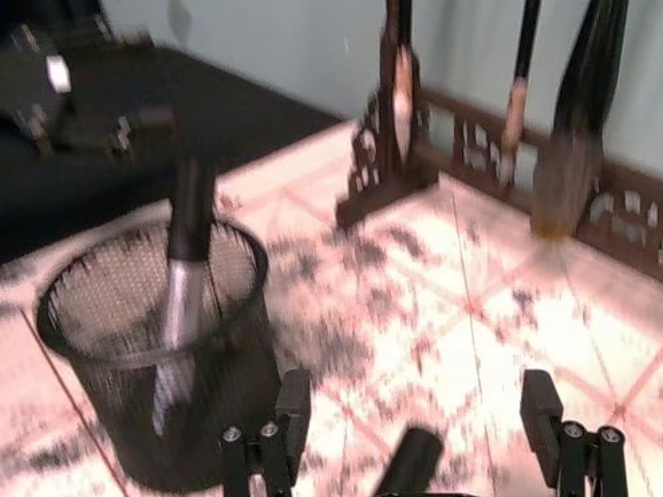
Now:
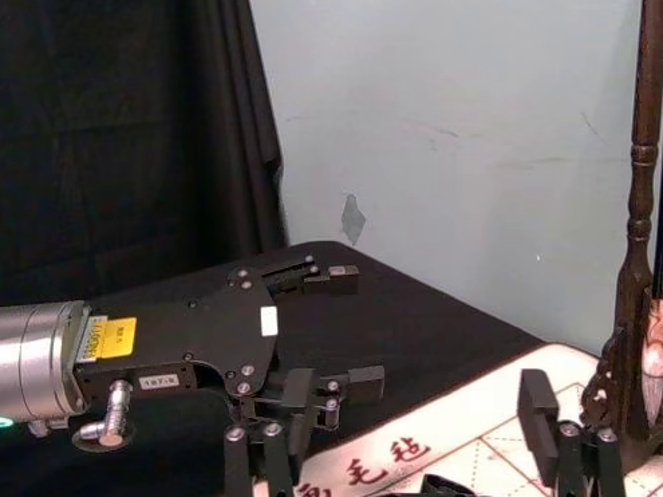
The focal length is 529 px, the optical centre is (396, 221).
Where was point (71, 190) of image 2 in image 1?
out of view
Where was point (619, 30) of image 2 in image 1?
out of view
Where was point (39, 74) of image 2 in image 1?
out of view
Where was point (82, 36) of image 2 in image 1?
out of view
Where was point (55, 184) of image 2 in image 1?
out of view
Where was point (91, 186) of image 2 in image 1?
out of view
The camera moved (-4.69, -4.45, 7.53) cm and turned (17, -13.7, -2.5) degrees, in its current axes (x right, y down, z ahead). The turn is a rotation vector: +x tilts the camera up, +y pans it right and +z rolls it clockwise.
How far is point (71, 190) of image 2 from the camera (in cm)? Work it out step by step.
Same point in image 1: out of view, so can't triangulate
Depth ≈ 72.6 cm
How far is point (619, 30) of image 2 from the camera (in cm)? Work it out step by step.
Same point in image 1: out of view, so can't triangulate
Depth ≈ 38.4 cm
